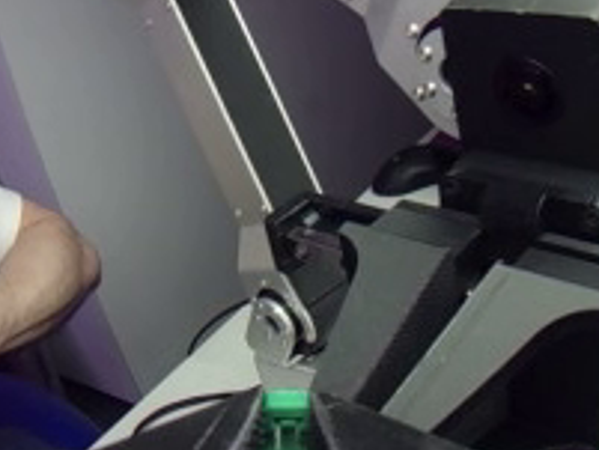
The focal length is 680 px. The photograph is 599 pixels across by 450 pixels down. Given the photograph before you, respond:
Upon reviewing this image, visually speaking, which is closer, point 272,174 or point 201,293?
point 272,174

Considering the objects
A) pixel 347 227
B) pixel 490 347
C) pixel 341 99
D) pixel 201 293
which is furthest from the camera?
pixel 341 99

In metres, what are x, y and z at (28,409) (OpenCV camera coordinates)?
(-0.441, 0.301, 1.013)

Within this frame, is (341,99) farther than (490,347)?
Yes

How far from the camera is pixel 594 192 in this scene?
0.482 feet

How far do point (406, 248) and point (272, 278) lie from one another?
25.9cm

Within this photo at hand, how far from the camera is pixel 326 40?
1.739m

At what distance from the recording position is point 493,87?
0.158 meters

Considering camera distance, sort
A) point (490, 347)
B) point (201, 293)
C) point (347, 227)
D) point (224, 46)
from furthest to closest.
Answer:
1. point (201, 293)
2. point (224, 46)
3. point (347, 227)
4. point (490, 347)

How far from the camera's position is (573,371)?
136 mm

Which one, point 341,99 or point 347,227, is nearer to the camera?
point 347,227

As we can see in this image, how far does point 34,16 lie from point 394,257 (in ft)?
4.175

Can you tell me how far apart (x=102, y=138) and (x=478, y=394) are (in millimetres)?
1365

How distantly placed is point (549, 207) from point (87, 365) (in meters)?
1.690

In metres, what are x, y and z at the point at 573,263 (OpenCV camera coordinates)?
(0.062, 0.009, 0.144)

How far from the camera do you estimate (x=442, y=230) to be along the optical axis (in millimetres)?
162

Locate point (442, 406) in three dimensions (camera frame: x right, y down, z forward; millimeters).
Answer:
(27, 34, 123)

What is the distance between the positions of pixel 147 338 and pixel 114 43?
70.0cm

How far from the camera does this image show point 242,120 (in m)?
0.395

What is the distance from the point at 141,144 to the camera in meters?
1.466

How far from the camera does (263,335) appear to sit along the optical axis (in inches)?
17.15

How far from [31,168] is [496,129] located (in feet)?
4.308

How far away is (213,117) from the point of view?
395mm
